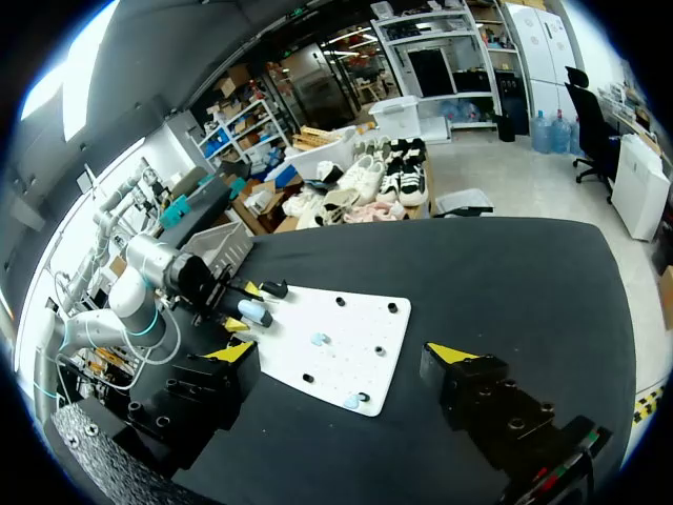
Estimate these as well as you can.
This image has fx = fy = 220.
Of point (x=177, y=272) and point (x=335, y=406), point (x=335, y=406) is lower.
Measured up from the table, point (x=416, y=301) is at 0.0 centimeters.
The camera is 26.7 centimeters above the table.
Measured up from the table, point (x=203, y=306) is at 8.8 centimeters.
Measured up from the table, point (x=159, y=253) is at 19.6 centimeters.
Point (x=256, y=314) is 5.4 centimeters above the table.
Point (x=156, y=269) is 18.3 centimeters above the table.
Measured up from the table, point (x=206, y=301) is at 8.9 centimeters.
